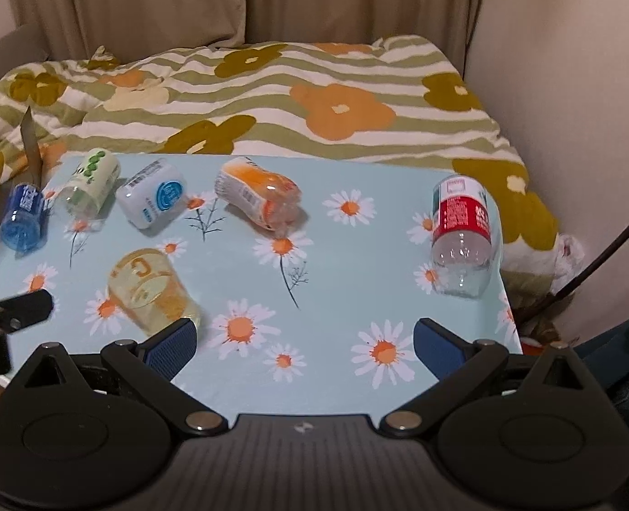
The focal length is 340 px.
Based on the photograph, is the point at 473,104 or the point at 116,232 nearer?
the point at 116,232

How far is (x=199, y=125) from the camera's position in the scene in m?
0.82

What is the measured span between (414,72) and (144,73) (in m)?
0.97

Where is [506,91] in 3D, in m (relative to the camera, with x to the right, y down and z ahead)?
(0.662, -0.549, 0.927)

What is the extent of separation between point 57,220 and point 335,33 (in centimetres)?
135.7

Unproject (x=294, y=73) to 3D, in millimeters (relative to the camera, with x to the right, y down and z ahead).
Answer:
(-55, -539, 908)

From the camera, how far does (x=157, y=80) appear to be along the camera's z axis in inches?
39.32

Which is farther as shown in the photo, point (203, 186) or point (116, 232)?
point (203, 186)

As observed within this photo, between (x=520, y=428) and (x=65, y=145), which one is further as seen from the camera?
(x=65, y=145)

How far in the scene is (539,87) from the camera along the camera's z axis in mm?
737

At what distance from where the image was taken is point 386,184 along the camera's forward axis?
41.7 cm

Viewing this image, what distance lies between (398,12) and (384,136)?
911 mm

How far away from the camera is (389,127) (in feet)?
2.60

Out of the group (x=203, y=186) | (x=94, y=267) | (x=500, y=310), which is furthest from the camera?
(x=203, y=186)

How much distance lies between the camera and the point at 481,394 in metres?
0.07

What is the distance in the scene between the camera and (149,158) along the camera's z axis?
0.46 metres

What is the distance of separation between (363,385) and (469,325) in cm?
11.9

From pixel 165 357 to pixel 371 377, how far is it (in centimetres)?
21.0

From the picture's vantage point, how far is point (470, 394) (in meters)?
0.07

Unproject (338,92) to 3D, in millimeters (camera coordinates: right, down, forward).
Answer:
(72, -463, 892)

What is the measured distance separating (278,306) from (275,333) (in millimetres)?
29

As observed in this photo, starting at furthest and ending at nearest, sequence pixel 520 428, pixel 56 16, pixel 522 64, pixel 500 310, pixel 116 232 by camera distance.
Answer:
pixel 56 16
pixel 522 64
pixel 116 232
pixel 500 310
pixel 520 428

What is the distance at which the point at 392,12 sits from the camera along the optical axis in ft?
3.91
